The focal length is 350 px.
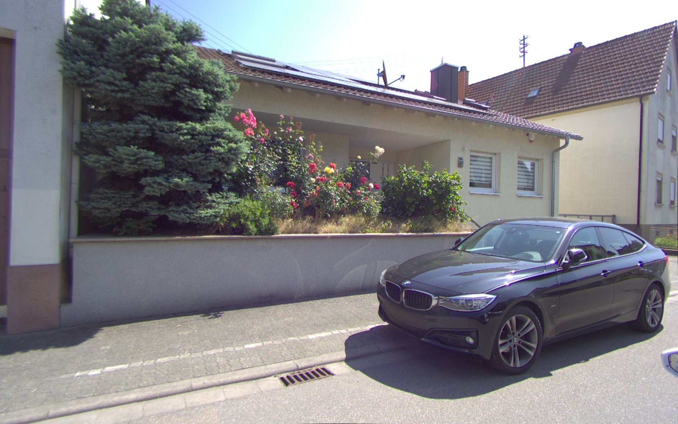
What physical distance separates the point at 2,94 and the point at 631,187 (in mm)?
20281

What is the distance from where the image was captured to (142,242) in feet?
15.5

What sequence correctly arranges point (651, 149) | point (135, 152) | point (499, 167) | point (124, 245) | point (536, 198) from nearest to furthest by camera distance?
point (135, 152)
point (124, 245)
point (499, 167)
point (536, 198)
point (651, 149)

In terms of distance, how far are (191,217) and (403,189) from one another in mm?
4659

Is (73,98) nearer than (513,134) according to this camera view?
Yes

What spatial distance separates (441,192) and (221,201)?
4645 millimetres

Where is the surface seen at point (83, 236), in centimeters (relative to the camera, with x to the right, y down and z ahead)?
(-353, 29, 476)

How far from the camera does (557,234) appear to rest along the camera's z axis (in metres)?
4.40

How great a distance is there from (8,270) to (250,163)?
145 inches

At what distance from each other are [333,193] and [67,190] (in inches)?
163

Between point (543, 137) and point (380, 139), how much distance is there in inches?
253

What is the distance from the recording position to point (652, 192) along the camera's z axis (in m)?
17.0

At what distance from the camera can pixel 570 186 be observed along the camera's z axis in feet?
56.5

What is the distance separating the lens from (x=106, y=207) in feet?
14.9

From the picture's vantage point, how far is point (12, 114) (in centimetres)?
405

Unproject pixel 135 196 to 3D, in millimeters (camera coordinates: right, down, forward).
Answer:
(-2838, -233, 4788)

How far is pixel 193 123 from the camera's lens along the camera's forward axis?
493cm

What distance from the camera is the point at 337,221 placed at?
7.11 meters

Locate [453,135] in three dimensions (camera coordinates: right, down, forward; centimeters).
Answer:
(345, -233, 1074)

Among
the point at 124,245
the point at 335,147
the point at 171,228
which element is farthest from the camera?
the point at 335,147

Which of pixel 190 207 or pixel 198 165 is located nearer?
pixel 198 165

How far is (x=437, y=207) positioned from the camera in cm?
819
